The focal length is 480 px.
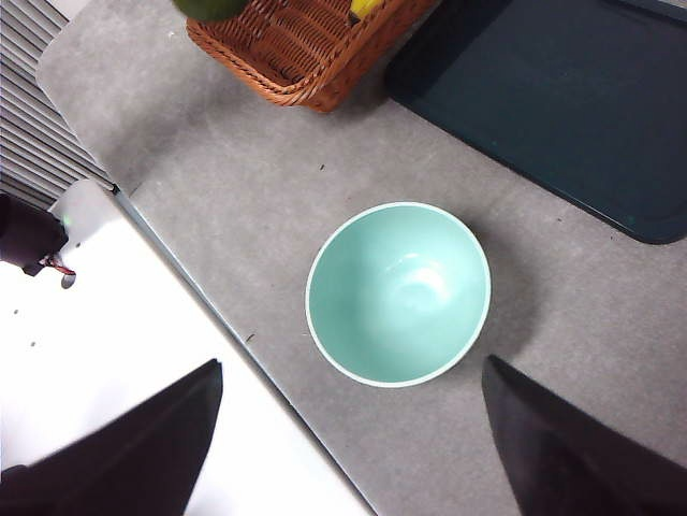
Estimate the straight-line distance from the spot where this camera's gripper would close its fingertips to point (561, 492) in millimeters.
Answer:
53

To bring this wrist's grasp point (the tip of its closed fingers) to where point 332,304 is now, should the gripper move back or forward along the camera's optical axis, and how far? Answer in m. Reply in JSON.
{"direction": "forward", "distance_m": 0.214}

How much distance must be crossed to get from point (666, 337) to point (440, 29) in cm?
30.5

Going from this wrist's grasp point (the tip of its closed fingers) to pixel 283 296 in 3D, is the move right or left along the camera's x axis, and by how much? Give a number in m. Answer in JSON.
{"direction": "left", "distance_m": 0.057}

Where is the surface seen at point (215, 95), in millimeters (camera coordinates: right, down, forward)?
(-144, -170, 511)

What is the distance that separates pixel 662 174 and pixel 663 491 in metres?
0.313

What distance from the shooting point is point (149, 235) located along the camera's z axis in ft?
1.609

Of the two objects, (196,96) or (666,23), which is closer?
(666,23)

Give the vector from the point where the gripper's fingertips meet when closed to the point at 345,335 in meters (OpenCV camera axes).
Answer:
(-0.006, 0.025, 0.210)

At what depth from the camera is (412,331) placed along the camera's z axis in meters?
0.344

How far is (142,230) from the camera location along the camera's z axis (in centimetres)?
49.0

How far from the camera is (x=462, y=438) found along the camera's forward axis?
0.314 metres

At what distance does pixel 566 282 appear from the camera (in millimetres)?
323

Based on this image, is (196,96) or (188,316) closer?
(188,316)

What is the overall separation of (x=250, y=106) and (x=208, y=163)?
0.071m

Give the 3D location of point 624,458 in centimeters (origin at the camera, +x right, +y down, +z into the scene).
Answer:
(4.2, 3.2, 7.6)

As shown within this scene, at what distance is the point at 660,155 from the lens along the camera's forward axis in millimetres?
325

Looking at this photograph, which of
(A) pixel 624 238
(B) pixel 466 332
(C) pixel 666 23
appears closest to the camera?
(B) pixel 466 332

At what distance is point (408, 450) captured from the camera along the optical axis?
323mm

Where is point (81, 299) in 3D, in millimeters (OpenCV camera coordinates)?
(-266, 42, 477)

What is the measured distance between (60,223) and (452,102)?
0.421m

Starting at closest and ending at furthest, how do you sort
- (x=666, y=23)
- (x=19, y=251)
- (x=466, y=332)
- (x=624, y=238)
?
(x=466, y=332) < (x=624, y=238) < (x=666, y=23) < (x=19, y=251)

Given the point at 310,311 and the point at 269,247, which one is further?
the point at 269,247

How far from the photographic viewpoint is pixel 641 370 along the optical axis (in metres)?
0.291

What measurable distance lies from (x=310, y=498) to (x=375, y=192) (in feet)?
0.766

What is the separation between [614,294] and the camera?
12.21 inches

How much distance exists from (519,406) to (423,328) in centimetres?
24.5
